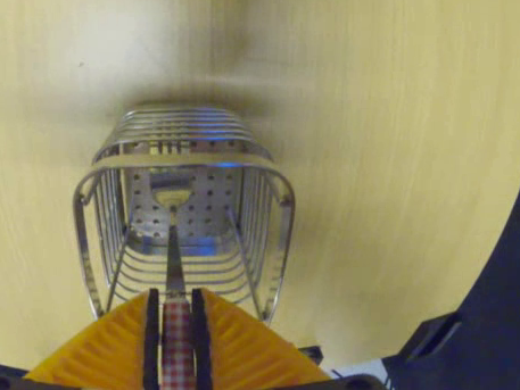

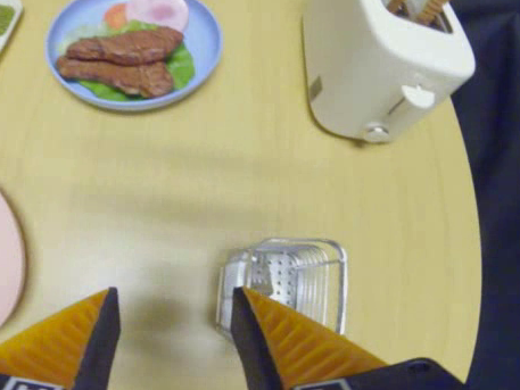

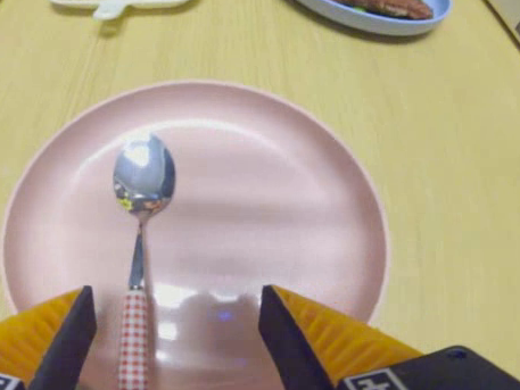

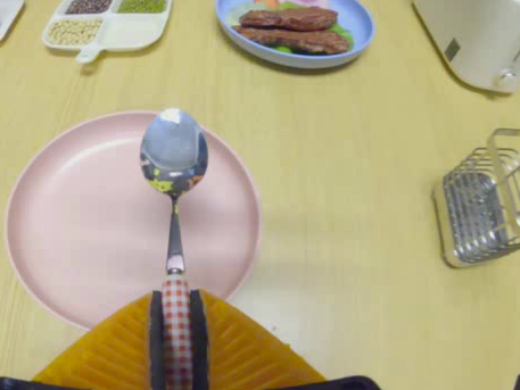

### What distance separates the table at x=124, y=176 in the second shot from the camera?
13.2 inches

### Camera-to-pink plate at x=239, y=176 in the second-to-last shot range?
8.4 inches

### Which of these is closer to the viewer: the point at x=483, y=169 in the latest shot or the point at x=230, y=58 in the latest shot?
the point at x=483, y=169 in the latest shot

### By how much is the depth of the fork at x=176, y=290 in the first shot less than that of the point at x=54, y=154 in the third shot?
1.5 inches

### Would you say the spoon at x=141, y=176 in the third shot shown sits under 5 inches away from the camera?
no

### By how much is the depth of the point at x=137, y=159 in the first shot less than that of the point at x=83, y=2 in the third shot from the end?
9.0 inches

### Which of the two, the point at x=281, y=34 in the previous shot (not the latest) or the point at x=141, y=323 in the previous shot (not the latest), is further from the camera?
the point at x=281, y=34 in the previous shot (not the latest)

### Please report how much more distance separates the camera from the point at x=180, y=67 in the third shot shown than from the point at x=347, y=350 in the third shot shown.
5.6 inches

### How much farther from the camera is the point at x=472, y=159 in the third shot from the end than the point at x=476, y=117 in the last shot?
16.1 inches

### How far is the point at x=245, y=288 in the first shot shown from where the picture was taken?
10.9 inches

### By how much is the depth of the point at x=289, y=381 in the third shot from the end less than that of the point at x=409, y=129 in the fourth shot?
11.2 inches

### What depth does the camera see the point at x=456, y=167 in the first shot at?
10.6 inches

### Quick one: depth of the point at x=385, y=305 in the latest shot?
11.3 inches

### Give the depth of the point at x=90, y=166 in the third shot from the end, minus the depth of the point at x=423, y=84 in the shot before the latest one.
1.8 inches

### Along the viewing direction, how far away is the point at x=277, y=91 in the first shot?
8.1 inches

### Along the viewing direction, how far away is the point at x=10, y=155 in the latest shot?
11.4 inches

